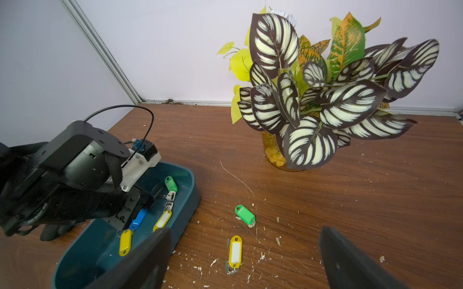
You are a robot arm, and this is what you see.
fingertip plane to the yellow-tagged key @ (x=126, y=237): 16.6cm
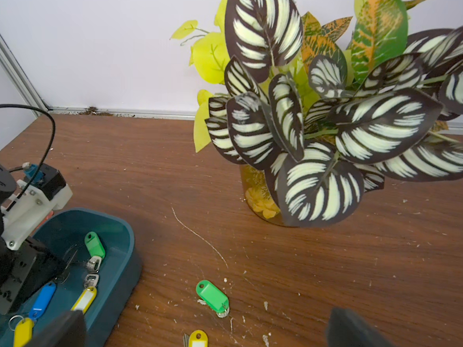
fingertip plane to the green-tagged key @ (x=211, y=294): 18.2cm
